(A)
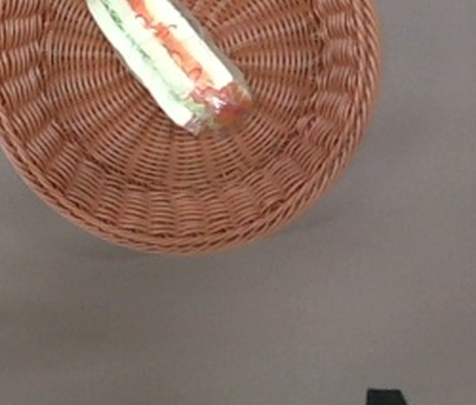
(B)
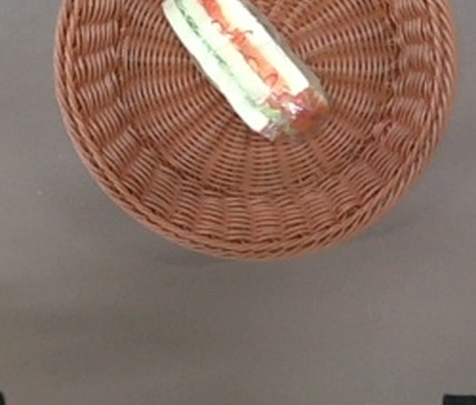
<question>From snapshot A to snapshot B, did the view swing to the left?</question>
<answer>Yes</answer>
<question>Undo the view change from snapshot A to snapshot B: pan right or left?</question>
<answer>Right</answer>
